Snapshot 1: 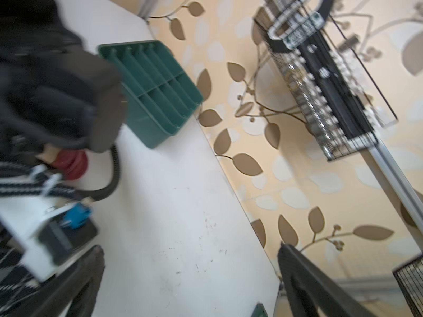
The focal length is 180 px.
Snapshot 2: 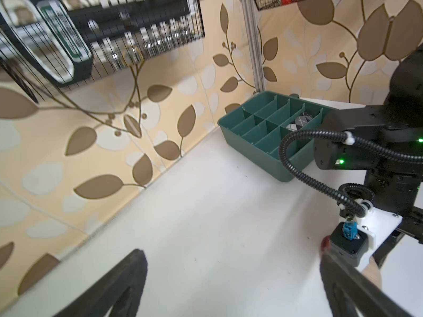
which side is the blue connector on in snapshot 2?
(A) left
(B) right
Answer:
B
